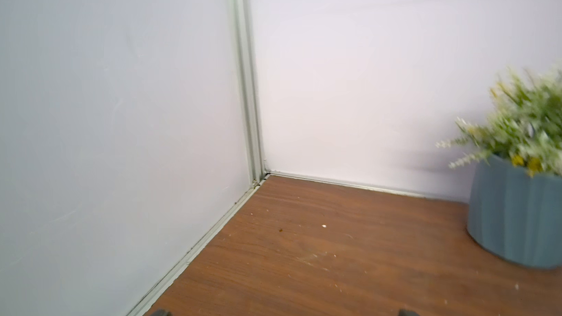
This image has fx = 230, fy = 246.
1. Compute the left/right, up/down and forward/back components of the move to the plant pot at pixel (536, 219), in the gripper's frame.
28.1 cm to the right, 6.4 cm down and 14.5 cm forward
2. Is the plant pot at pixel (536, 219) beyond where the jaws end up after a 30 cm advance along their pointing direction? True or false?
false
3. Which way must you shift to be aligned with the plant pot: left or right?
right
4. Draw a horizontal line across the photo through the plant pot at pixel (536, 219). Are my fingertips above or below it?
below
